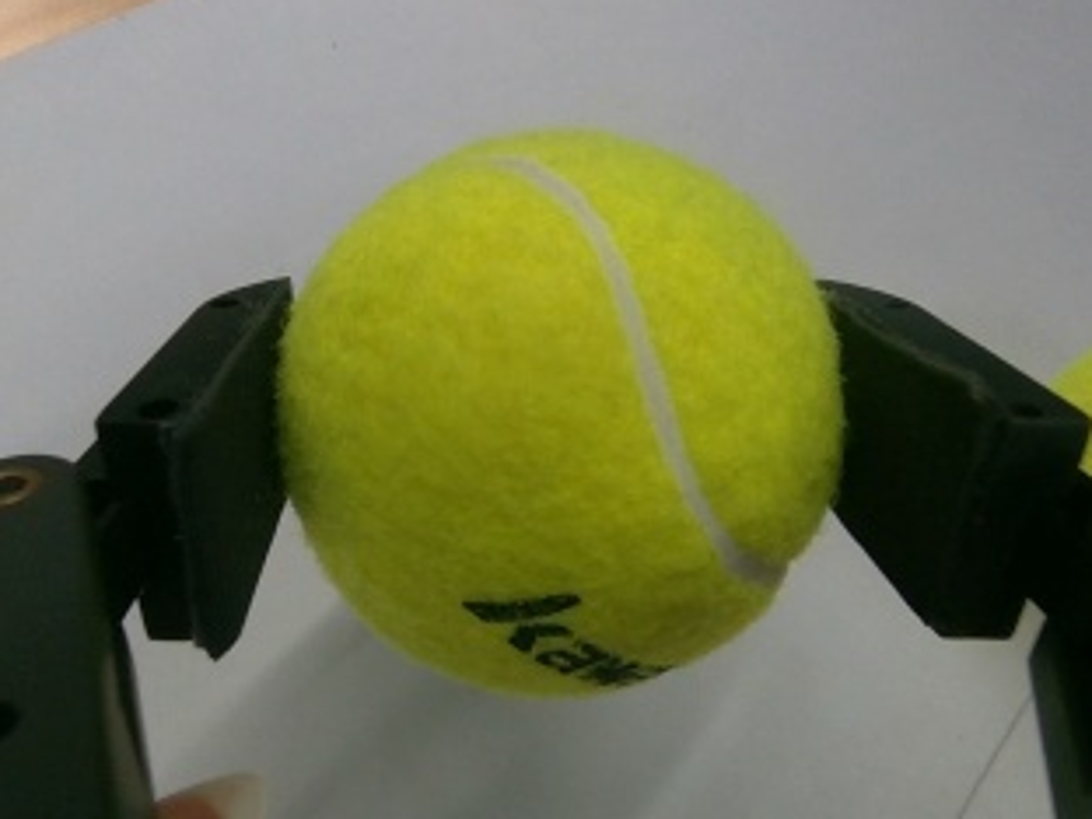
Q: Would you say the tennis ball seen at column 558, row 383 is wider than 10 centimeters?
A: No
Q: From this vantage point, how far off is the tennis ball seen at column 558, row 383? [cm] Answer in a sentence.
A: That's 5.8 centimeters.
